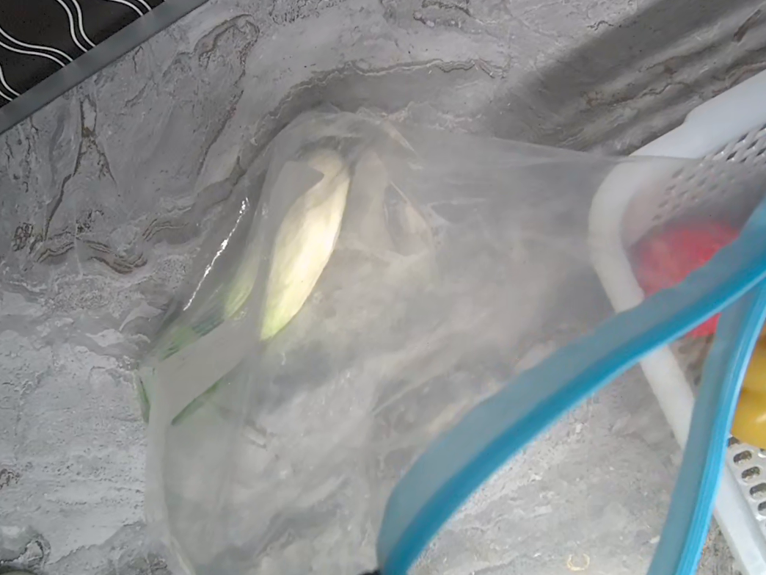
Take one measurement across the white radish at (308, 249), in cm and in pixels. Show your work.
Physical size ~ 3.9 cm
Edge pixels: (275, 237), (329, 257)
Size in pixels = sqrt((329 - 275)**2 + (257 - 237)**2) = 58 px
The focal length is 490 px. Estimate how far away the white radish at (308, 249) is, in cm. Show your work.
Distance from the camera = focal length * physical size / size in pixels = 490 * 3.9 / 58 = 32.9 cm
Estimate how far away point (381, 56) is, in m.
0.356
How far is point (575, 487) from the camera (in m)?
0.315
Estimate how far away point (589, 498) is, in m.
0.313
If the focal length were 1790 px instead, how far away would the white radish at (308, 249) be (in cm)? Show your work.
Distance from the camera = focal length * physical size / size in pixels = 1790 * 3.9 / 58 = 120.4 cm
